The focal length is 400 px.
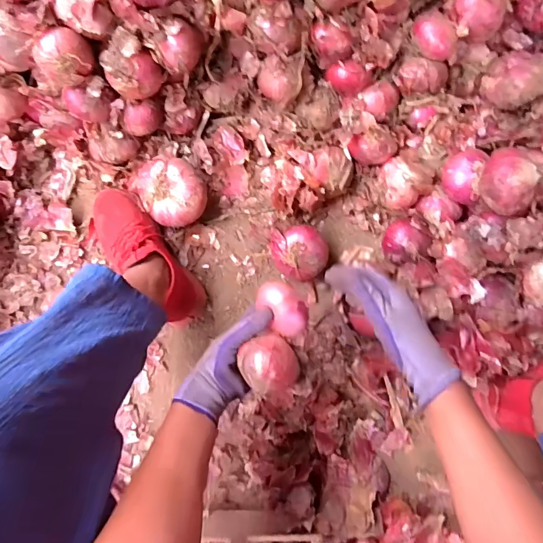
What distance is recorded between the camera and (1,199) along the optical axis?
67.2cm

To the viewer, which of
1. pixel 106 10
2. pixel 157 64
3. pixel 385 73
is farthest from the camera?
pixel 385 73

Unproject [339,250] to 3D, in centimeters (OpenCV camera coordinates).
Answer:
(11.4, -3.9, 67.1)

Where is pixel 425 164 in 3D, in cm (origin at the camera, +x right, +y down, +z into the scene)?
(24.3, -17.2, 61.0)

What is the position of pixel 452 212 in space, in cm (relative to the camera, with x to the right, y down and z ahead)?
(27.7, -9.3, 60.2)

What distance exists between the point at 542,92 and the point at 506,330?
0.344 m

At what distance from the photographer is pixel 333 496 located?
0.635 m

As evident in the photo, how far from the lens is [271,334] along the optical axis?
1.498 feet

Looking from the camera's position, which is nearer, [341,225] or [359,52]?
[359,52]

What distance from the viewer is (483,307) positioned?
1.919 feet

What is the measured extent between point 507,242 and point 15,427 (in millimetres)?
586

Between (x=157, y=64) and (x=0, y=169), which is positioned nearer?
(x=157, y=64)

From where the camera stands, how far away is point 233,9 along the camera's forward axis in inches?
19.55

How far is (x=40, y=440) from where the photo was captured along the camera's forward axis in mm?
334

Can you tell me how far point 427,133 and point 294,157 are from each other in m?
0.218

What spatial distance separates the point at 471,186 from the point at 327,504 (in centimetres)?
50.3

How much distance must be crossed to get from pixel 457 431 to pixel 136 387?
48.1cm

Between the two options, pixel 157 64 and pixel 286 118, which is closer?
pixel 157 64

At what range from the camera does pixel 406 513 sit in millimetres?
641

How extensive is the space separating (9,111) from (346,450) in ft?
2.395

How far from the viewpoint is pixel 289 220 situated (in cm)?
65.7

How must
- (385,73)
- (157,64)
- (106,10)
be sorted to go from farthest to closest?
(385,73) → (157,64) → (106,10)

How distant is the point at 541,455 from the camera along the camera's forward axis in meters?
0.538
